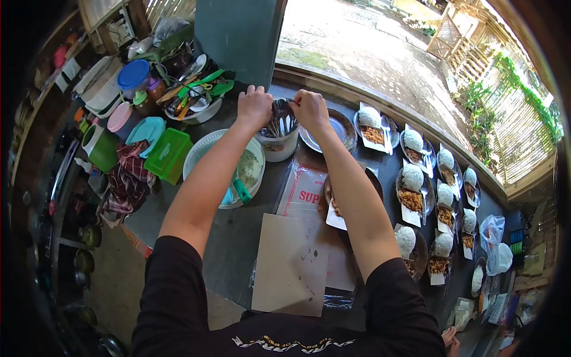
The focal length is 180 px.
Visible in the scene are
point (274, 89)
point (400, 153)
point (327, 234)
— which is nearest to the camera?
point (327, 234)

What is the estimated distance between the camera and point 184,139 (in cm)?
48.4

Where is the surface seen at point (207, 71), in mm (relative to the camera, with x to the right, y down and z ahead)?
(-303, -419, 546)

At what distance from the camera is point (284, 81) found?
0.710 metres

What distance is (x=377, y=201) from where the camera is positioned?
0.942 feet

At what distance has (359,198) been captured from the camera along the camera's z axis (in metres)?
0.297

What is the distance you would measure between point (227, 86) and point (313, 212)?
50.3cm

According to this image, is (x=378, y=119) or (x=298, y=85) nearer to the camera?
(x=378, y=119)

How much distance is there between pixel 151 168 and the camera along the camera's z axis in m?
0.438

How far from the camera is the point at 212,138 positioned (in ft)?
1.503

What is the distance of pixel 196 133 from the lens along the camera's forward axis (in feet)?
1.921

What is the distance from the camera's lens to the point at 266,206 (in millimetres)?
504

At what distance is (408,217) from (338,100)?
50.0cm

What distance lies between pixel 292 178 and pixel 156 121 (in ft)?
1.687

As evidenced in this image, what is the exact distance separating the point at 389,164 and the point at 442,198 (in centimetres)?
25.5

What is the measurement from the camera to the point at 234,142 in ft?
1.104

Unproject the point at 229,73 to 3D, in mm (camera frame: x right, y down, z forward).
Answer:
(-220, -408, 565)

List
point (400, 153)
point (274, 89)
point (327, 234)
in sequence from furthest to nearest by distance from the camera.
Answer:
point (274, 89), point (400, 153), point (327, 234)

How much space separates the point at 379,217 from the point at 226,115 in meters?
0.587

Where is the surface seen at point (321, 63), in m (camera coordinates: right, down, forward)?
(0.491, -1.788, 2.289)

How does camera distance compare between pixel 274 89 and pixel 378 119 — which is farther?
pixel 274 89

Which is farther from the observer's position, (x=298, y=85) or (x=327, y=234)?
(x=298, y=85)

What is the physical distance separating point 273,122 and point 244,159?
13.4cm
